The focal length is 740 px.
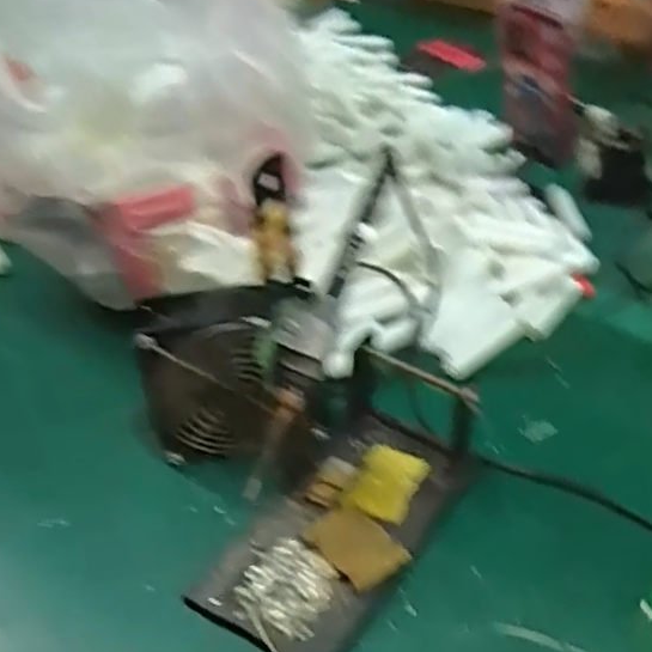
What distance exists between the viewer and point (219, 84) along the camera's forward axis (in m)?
0.557

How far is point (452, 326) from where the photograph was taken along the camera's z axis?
62.1 cm

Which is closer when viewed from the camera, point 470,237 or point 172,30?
point 172,30

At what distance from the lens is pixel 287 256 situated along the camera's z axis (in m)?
0.393

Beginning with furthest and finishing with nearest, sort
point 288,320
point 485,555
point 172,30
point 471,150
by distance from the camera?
point 471,150 → point 172,30 → point 485,555 → point 288,320

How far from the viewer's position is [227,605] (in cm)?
42.4

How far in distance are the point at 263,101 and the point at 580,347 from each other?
1.064ft

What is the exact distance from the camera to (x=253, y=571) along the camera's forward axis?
17.37 inches

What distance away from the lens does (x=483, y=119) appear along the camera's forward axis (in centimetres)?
92.3

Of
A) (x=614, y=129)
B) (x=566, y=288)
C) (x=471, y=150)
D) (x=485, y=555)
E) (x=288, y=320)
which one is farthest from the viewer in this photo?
(x=471, y=150)

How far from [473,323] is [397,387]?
0.318ft

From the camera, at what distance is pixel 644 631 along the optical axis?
396 millimetres

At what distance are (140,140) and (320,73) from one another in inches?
17.13

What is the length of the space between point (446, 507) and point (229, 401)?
0.533 feet

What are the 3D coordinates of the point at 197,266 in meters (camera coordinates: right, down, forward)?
(-0.098, -0.045, 0.603)

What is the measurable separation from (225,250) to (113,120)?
119mm

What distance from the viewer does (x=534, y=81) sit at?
738 mm

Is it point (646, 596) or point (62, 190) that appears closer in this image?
point (646, 596)

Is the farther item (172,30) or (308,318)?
(172,30)

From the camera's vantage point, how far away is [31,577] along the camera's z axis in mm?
882

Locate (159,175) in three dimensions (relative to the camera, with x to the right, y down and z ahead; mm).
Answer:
(-124, -112, 597)

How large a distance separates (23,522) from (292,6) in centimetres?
87.4

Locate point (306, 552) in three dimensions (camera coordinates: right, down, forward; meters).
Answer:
(-0.011, 0.140, 0.447)
